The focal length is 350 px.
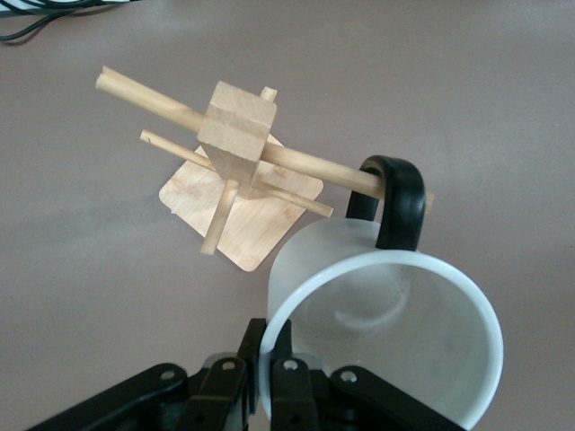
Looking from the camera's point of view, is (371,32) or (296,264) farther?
(371,32)

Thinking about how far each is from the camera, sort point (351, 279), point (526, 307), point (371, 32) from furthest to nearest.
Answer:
point (526, 307), point (371, 32), point (351, 279)

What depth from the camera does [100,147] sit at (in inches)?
17.63

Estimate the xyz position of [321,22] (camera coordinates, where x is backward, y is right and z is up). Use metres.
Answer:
(-0.484, 0.043, 0.275)

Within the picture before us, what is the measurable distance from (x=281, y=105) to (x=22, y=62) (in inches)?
13.02

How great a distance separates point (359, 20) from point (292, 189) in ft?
0.861

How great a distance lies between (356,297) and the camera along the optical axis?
21.5 centimetres

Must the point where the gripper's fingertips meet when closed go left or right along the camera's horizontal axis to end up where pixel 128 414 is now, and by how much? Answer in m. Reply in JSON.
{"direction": "left", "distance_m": 0.034}

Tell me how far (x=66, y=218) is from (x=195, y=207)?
0.538 ft

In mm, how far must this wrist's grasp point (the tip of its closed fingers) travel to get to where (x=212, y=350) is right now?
336

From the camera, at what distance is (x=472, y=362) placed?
15.1cm

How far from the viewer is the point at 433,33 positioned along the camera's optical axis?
0.505 m

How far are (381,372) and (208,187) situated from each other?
0.330 meters

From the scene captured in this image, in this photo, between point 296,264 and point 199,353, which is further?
point 199,353

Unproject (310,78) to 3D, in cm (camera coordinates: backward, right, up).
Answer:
(-48.2, 2.8, 19.6)

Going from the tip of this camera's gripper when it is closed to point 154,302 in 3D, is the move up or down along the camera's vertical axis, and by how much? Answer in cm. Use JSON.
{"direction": "down", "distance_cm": 4.7}

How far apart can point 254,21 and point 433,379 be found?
477mm

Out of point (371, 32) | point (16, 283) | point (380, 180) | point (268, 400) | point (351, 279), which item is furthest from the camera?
point (371, 32)

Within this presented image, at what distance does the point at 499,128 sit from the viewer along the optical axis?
0.519m

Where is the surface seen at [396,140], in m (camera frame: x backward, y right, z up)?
(-0.498, 0.152, 0.113)

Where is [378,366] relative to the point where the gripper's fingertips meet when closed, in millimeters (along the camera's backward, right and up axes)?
(-34, 61, -22)

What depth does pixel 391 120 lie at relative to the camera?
49.7 centimetres

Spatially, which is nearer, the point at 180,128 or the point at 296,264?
the point at 296,264

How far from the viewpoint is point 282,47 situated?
0.477 metres

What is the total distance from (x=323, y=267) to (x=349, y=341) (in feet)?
0.336

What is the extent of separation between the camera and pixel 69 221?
0.443 metres

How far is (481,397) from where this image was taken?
14.4cm
